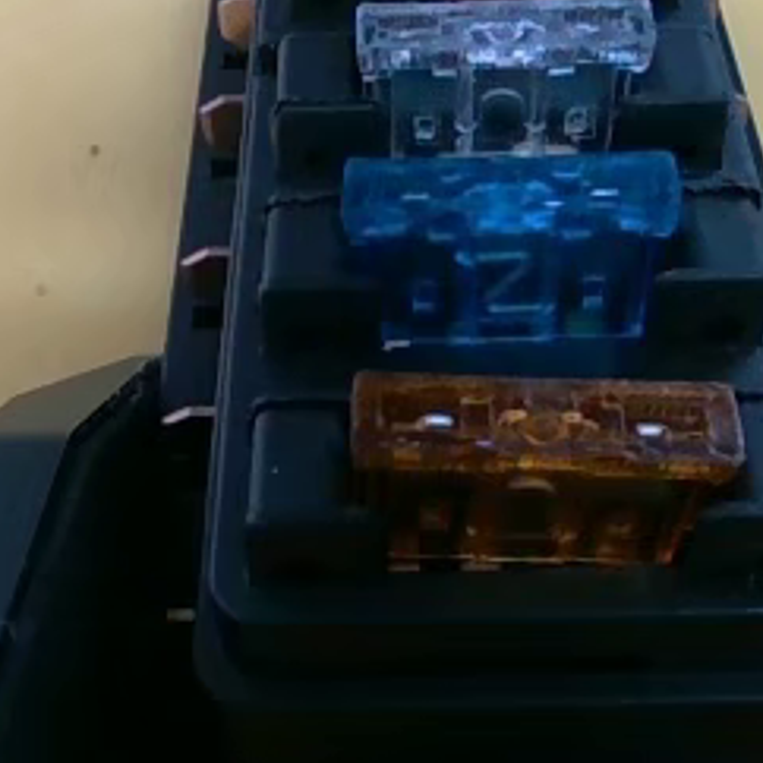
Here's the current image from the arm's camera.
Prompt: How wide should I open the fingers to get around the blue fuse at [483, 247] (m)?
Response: 0.012 m, roughly.

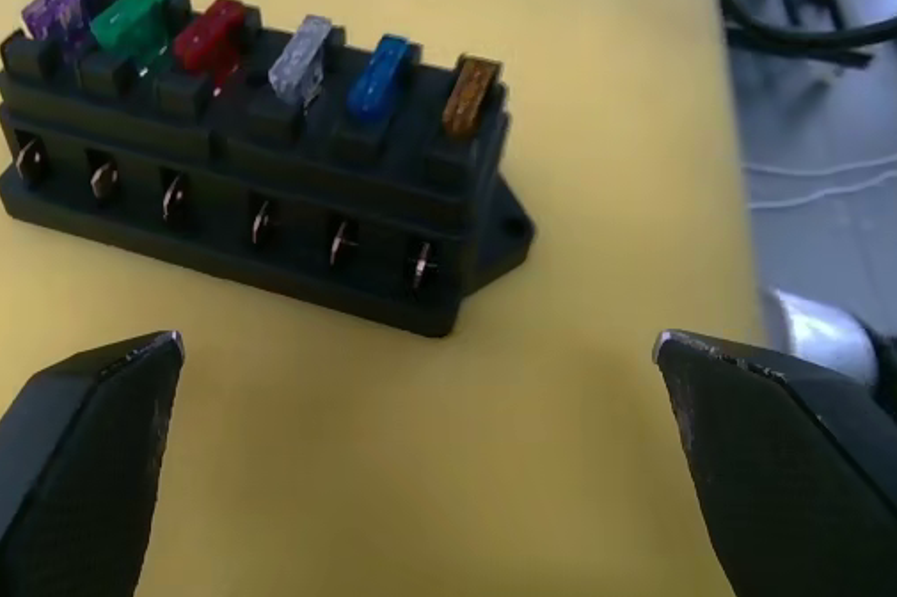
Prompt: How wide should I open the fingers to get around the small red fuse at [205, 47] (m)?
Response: 0.011 m, roughly.

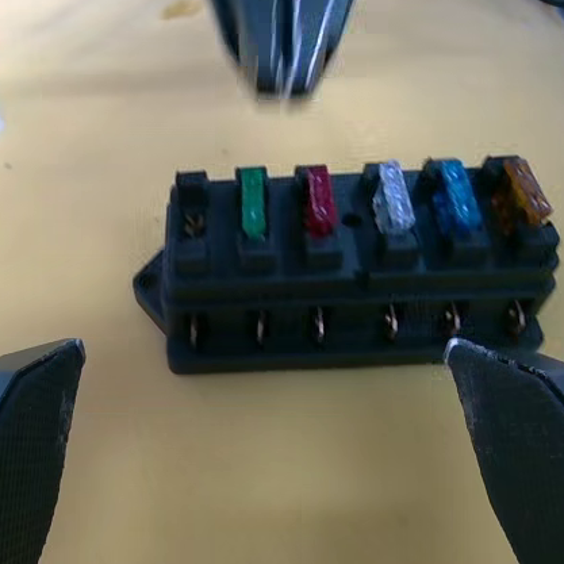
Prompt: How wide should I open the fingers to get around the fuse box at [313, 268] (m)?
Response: 0.051 m, roughly.

